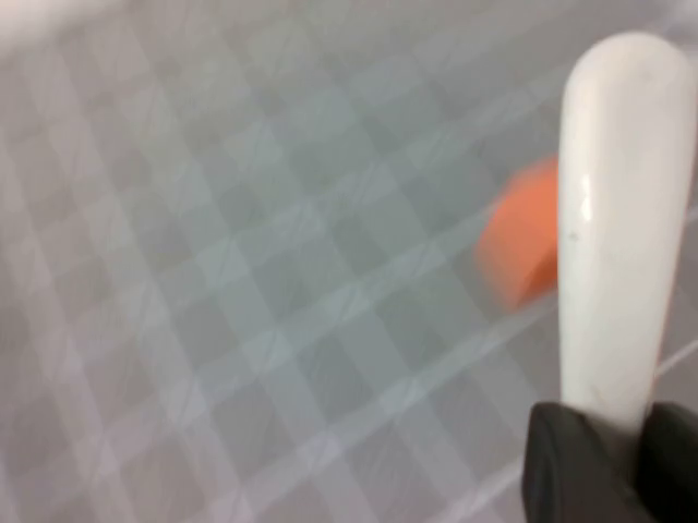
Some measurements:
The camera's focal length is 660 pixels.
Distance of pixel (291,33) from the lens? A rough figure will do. 39 cm
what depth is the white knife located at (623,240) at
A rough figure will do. 9 cm
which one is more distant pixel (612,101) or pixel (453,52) Pixel (453,52)
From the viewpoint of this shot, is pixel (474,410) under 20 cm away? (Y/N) N
